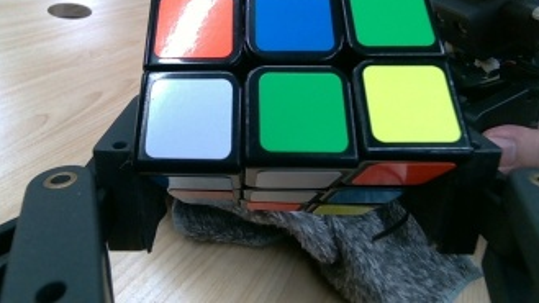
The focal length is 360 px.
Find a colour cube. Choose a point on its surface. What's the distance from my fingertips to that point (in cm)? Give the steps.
Where the fingertips would meet: pixel (272, 112), depth ~ 11.2 cm
Colour cube: pixel (300, 118), depth ~ 7.2 cm
Forward = object depth - fingertip depth = 7.2 - 11.2 = -4.0 cm
Right of the fingertips ~ 0.2 cm
Down from the fingertips ~ 0.0 cm
Distance = sqrt(forward**2 + right**2 + down**2) = sqrt((-4.0)**2 + 0.2**2 + 0.0**2) = 4.0 cm
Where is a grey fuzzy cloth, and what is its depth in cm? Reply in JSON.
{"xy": [387, 267], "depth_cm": 19.9}
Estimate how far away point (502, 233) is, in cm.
6.9
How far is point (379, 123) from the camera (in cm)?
7.1
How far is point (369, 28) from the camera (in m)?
0.079
